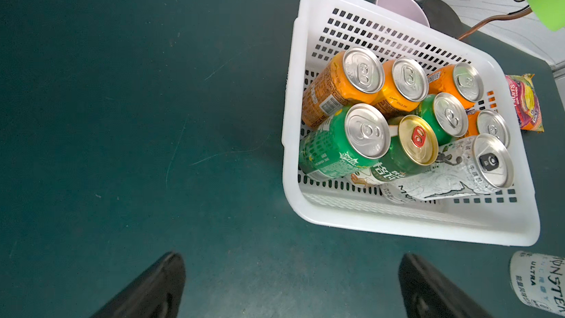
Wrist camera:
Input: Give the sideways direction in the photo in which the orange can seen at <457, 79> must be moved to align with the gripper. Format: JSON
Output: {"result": "left"}
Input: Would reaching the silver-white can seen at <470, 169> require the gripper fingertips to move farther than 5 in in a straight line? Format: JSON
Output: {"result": true}
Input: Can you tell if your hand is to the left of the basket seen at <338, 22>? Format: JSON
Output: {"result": true}
